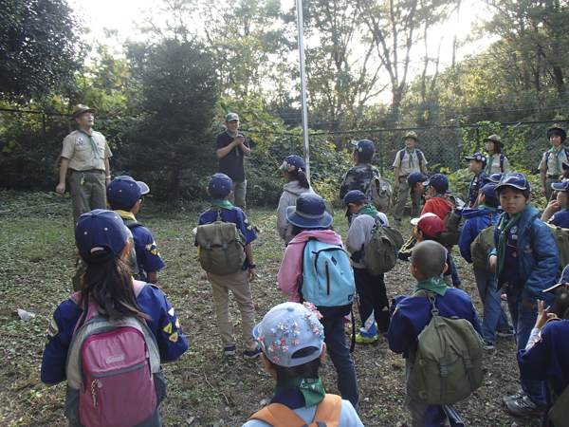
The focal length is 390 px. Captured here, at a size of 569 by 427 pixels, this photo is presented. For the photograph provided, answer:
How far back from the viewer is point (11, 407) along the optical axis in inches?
115

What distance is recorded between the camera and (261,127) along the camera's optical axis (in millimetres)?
11781

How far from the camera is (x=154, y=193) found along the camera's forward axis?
10.1 m

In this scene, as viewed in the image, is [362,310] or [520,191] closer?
[520,191]

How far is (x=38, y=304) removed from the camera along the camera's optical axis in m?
4.57

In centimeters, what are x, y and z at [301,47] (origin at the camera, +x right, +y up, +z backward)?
(30, 295, -704)

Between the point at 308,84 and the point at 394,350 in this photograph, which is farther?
the point at 308,84

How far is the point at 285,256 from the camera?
2.70 m

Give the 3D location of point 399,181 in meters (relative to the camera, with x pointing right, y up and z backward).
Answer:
(2.54, 0.70, -8.69)

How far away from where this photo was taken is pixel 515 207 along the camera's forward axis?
2838mm

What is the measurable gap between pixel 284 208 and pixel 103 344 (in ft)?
7.81

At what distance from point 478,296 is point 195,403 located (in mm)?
3641

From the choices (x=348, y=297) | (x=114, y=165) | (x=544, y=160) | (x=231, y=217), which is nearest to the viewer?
(x=348, y=297)

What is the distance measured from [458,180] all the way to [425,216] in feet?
26.6

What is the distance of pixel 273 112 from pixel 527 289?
22.8 m

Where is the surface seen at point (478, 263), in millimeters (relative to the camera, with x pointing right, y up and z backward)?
(1745, -448, -3549)

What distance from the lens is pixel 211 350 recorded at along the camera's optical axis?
3.75 metres

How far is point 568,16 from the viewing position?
1830cm

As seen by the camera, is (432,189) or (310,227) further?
(432,189)

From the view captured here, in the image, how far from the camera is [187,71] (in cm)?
915

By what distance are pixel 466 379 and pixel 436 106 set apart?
20671 mm

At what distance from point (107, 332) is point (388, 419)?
2172 millimetres

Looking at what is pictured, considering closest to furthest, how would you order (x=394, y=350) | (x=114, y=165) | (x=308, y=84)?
(x=394, y=350) < (x=114, y=165) < (x=308, y=84)
